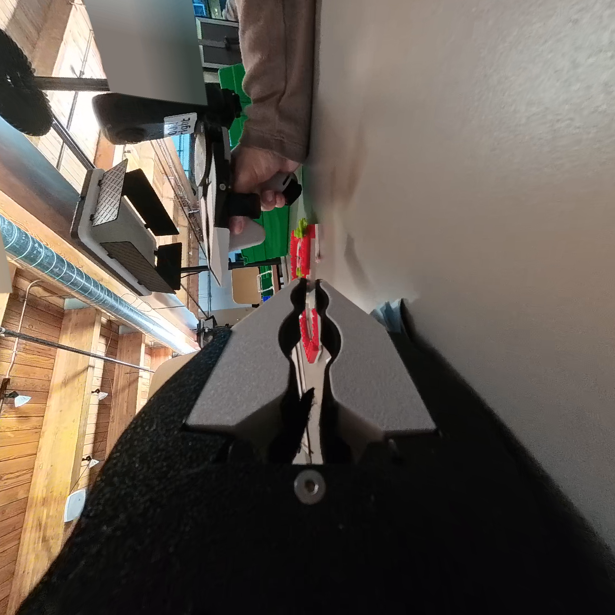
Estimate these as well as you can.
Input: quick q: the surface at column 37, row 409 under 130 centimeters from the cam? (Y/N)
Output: N
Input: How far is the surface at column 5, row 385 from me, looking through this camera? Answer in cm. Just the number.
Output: 247
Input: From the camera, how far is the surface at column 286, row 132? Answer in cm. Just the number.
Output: 24
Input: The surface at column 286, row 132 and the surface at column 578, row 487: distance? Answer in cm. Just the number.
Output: 29
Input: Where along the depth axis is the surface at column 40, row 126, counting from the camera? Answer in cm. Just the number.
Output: 128
